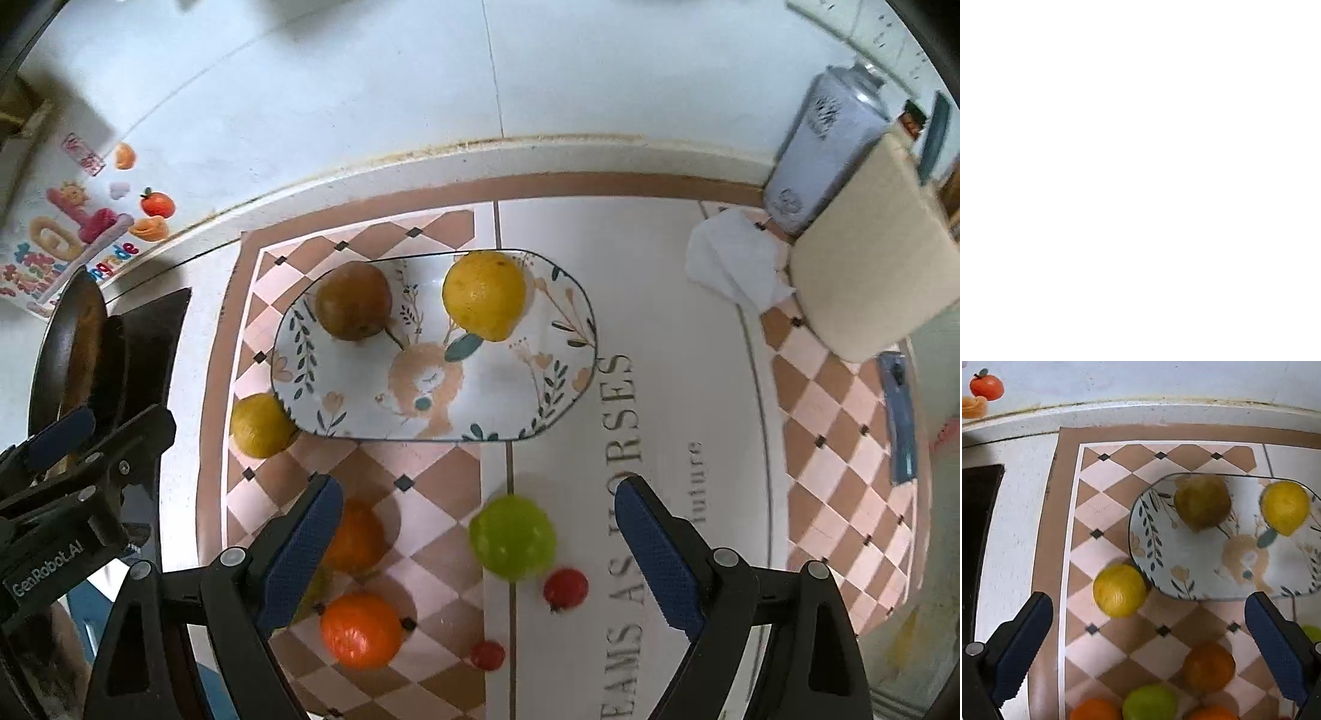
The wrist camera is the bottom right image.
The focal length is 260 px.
Planning a pinch grasp on the yellow fruit located at (1119, 591): how wide is it?
[A] 12 cm [B] 6 cm [C] 8 cm [D] 4 cm
Answer: B
Depth to the yellow fruit located at (1119, 591), please.
[A] 17 cm [B] 25 cm
Answer: B
